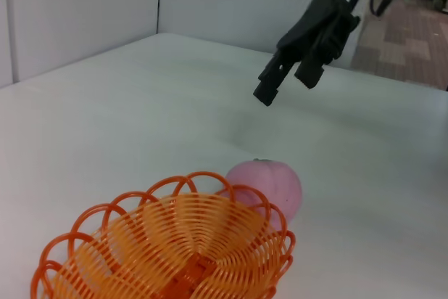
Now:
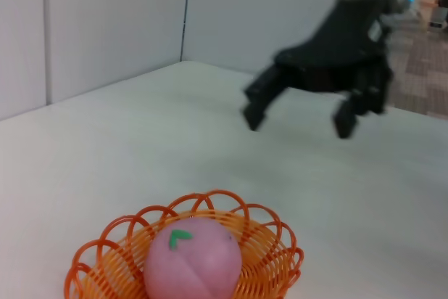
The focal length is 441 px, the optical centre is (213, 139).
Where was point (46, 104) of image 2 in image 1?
[13, 82]
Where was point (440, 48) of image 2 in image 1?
[417, 16]
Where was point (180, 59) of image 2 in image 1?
[157, 31]
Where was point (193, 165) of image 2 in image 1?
[174, 144]
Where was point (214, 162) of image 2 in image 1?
[196, 141]
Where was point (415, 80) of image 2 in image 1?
[393, 49]
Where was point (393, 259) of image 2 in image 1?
[386, 238]
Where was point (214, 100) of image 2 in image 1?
[194, 74]
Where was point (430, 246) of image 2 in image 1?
[422, 222]
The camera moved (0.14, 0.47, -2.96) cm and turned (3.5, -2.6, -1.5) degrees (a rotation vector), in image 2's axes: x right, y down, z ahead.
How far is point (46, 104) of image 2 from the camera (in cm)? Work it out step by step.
Same point in image 1: (13, 82)
Lens distortion: small
With the camera's turn undone = (13, 82) rotated by (-3.5, 2.6, 1.5) degrees = (39, 105)
Disparity in x = 39 − 46 = -7 px, too small to triangulate
Depth ≈ 60.9 cm
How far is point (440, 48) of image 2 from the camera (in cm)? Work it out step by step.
Same point in image 1: (417, 16)
Lens distortion: small
With the camera's turn undone = (417, 16) rotated by (-3.5, 2.6, 1.5) degrees = (441, 48)
Disparity in x = 441 − 440 = 1 px, too small to triangulate
Depth ≈ 401.2 cm
